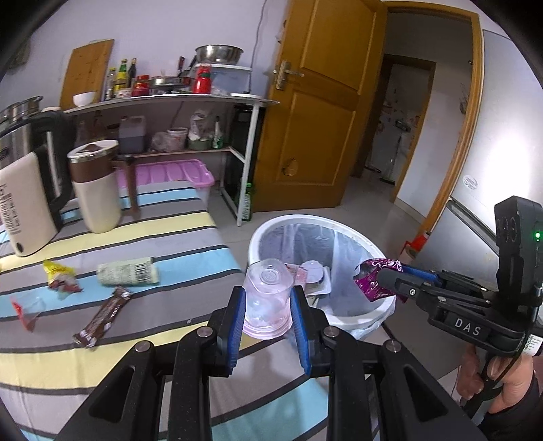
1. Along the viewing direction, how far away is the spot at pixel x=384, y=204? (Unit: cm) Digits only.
218.8
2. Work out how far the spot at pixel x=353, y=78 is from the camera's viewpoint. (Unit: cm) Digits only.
101.3
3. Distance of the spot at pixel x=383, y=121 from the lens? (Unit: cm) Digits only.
248.4
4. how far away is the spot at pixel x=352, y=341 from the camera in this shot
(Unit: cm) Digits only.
7.0
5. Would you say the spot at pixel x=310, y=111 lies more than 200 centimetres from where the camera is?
nope
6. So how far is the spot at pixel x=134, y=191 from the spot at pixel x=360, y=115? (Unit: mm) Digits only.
1535
